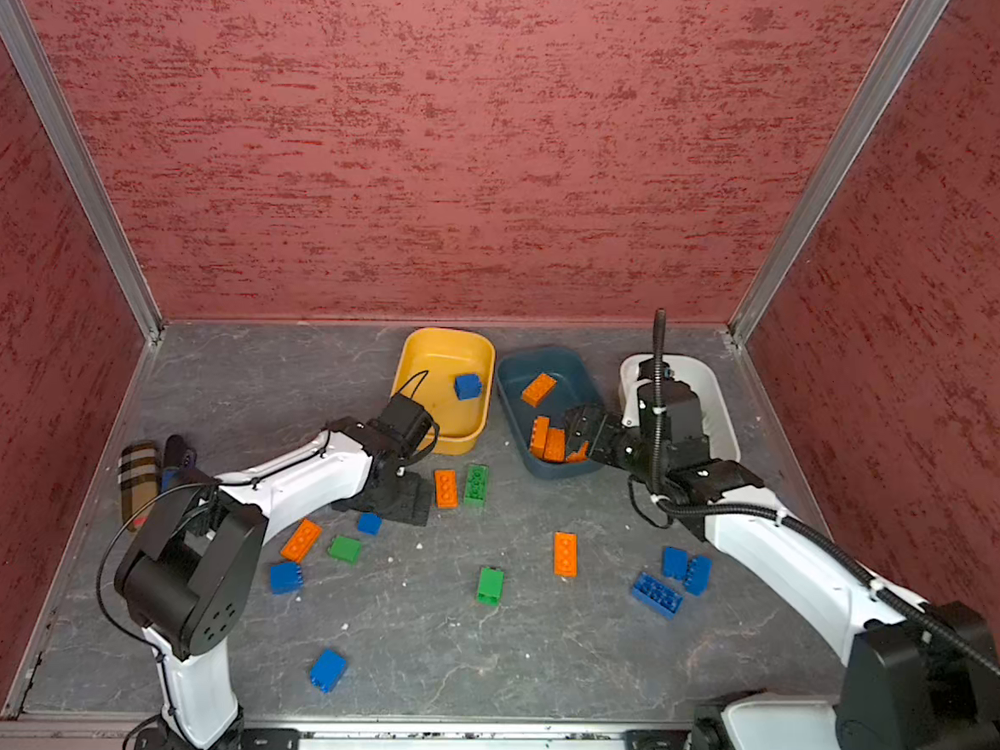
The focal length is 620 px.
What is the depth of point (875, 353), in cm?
92.2
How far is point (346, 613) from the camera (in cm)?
87.8
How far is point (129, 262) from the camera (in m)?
1.133
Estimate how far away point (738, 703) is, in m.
0.642
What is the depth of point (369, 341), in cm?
121.8
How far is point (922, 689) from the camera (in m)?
0.420
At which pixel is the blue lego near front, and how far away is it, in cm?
(328, 666), 83.3 cm
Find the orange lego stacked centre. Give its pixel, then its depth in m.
(541, 424), 1.048 m
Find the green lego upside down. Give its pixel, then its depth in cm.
(478, 475), 100.3 cm
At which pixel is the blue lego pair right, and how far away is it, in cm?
(694, 572), 89.7 cm
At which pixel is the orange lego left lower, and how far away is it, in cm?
(302, 540), 93.9 cm
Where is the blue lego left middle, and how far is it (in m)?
(285, 577), 0.889 m
